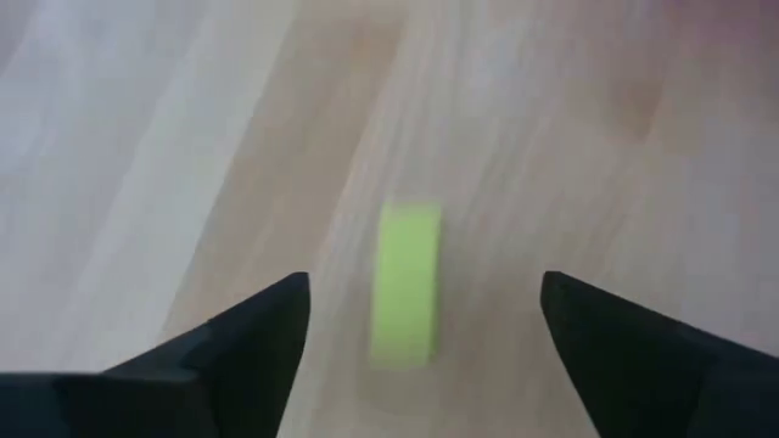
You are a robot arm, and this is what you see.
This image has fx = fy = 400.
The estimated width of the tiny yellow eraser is 2.1 cm.
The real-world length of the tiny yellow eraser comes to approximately 5.4 cm.
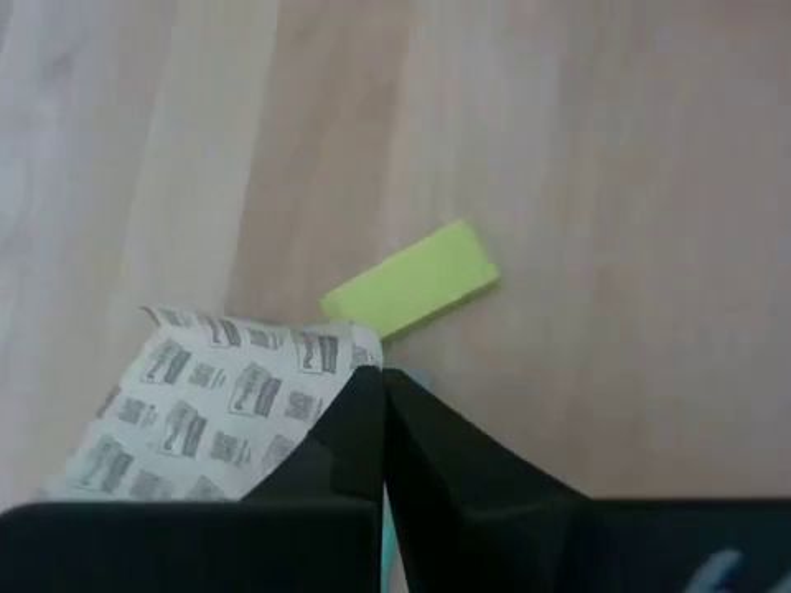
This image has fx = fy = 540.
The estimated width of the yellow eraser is 1.9 cm.
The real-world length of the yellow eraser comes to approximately 4.1 cm.
